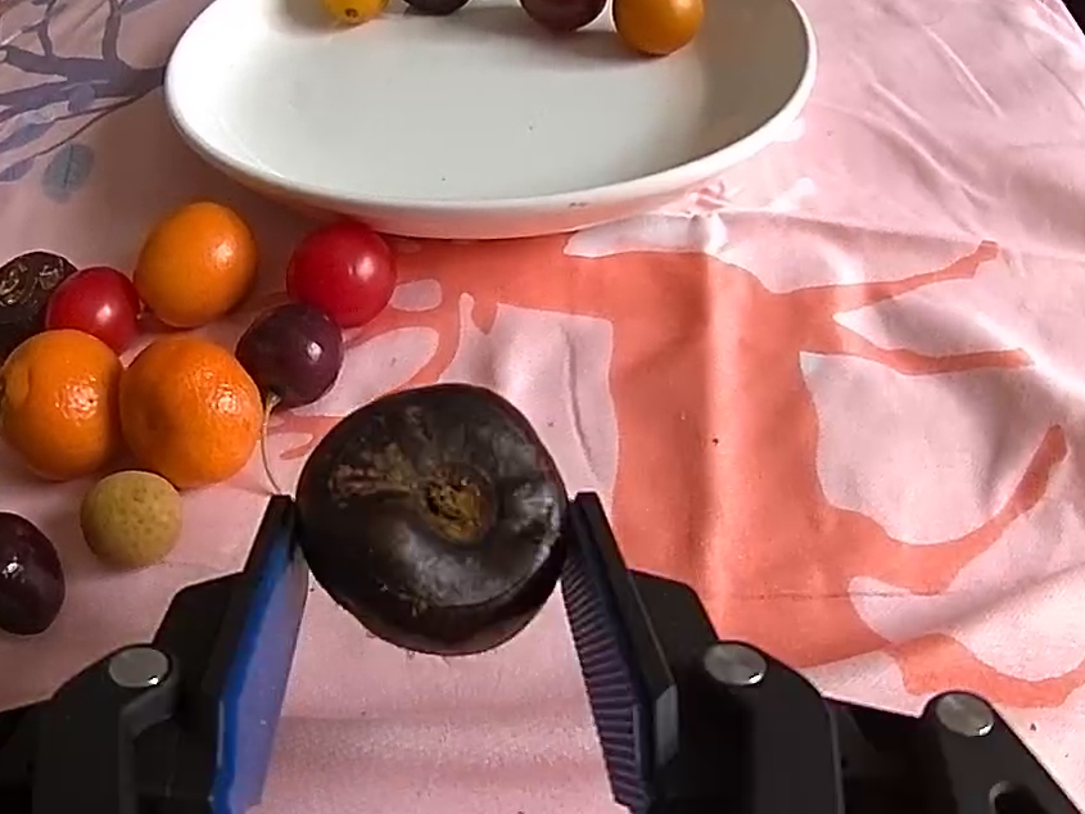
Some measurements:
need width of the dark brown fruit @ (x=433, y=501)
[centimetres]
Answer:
4 centimetres
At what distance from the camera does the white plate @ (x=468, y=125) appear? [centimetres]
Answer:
29 centimetres
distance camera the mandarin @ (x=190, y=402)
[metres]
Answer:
0.18 metres
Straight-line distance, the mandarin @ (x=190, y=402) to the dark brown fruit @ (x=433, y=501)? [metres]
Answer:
0.09 metres
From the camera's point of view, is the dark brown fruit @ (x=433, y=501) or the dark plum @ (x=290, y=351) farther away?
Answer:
The dark plum
